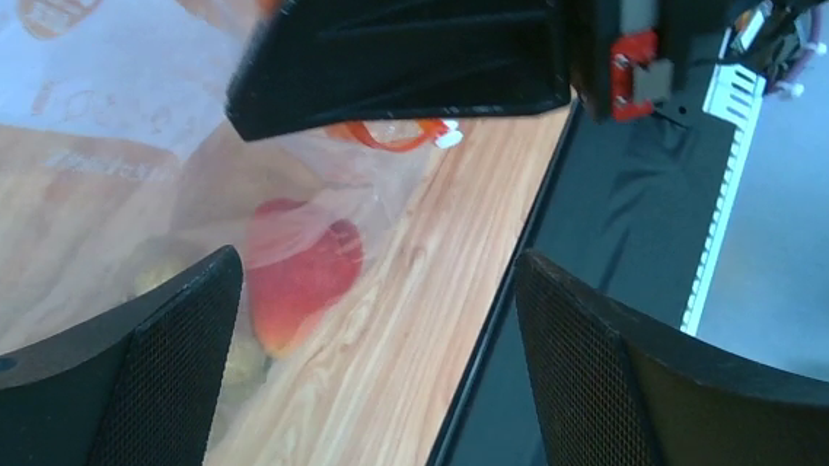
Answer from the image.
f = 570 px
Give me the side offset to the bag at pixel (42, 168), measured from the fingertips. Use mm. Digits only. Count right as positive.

-197

